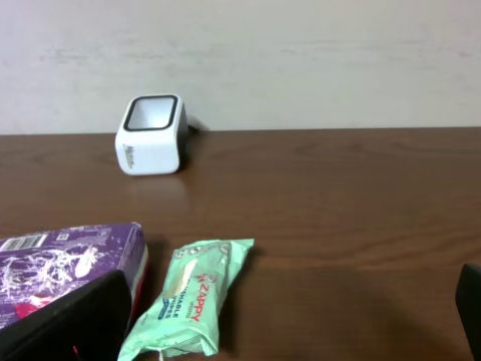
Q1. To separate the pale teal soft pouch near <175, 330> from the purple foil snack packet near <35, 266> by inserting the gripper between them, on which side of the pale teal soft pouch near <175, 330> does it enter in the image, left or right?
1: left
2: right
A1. 1: left

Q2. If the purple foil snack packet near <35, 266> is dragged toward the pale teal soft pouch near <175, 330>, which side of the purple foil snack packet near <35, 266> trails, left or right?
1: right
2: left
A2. 2: left

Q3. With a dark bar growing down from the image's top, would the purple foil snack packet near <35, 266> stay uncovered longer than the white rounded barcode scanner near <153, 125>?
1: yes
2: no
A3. 1: yes

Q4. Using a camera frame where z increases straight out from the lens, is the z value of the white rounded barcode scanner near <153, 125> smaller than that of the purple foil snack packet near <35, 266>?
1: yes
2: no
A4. 2: no

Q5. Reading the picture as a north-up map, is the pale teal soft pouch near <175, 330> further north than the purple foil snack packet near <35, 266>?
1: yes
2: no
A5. 2: no

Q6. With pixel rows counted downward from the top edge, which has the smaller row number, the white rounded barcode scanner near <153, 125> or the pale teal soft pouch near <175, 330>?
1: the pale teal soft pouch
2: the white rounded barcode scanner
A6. 2: the white rounded barcode scanner

